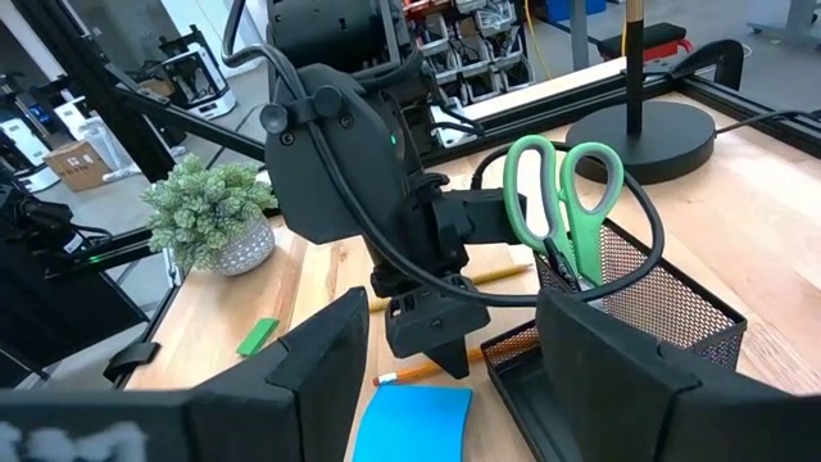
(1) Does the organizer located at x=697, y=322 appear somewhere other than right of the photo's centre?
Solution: no
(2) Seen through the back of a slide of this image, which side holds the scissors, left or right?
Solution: left
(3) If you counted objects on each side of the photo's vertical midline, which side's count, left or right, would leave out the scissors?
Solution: left
